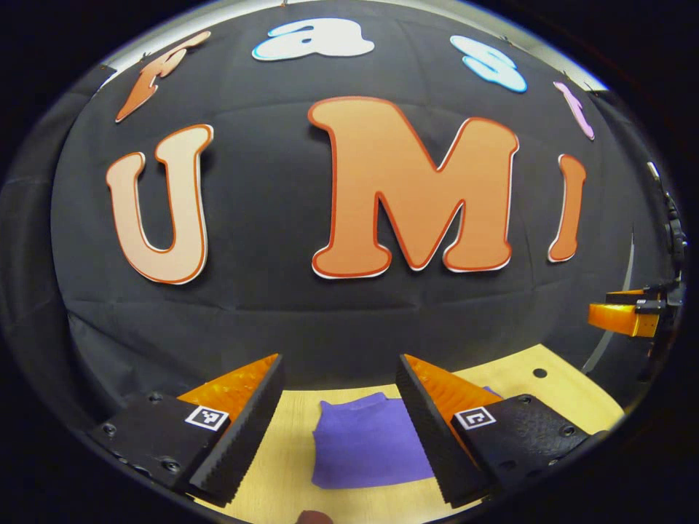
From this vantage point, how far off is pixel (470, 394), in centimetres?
Around 8.4 centimetres.
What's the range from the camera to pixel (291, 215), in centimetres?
Around 35.6 centimetres.
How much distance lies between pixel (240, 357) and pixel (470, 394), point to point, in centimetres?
Around 51.4 centimetres.
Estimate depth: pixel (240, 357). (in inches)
Around 17.8 inches.
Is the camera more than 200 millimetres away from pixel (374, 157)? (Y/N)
Y.
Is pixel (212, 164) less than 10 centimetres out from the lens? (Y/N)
N.
